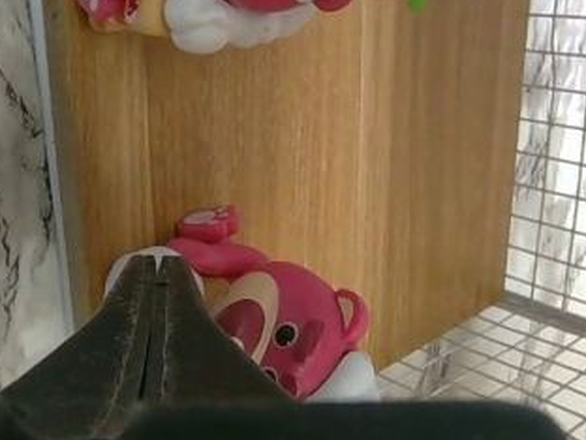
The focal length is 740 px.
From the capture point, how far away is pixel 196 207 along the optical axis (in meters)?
0.185

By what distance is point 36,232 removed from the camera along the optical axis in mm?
169

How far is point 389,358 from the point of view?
26.7 cm

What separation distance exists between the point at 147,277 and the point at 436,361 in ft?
0.703

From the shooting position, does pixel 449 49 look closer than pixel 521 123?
Yes

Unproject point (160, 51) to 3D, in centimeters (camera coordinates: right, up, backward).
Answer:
(-3.0, 3.8, -16.5)

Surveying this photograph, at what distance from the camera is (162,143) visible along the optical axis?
17.2cm

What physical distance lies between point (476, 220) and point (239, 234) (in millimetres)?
120

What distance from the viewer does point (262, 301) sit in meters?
0.148

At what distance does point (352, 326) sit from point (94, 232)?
0.061 meters

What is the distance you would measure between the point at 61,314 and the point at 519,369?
259 millimetres

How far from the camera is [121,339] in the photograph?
97 millimetres

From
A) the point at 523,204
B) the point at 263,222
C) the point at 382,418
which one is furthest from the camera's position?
the point at 523,204

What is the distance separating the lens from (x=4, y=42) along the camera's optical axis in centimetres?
15.1

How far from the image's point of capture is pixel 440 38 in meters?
0.241

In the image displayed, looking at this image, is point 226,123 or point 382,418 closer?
point 382,418

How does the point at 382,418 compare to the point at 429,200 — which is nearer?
the point at 382,418

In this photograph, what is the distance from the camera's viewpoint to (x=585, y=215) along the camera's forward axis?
0.384m

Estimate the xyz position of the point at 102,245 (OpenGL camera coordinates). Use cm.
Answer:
(-4.4, -0.6, -16.7)

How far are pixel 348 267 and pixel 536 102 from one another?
0.137 metres

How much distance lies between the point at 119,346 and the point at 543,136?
10.99 inches

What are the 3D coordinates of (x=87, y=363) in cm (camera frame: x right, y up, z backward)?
(-2.5, -1.7, -8.8)

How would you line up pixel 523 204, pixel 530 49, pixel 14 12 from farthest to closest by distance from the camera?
1. pixel 523 204
2. pixel 530 49
3. pixel 14 12
